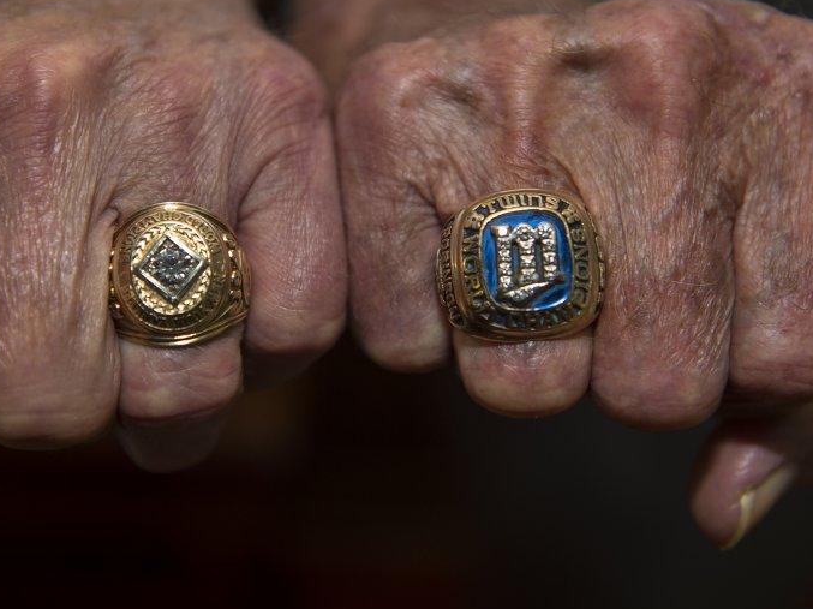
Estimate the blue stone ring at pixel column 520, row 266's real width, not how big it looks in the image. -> Roughly 0.026 m.
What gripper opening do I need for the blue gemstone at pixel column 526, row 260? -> About 0.014 m, judging by the image.
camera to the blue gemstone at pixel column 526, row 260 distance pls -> Around 0.220 m.
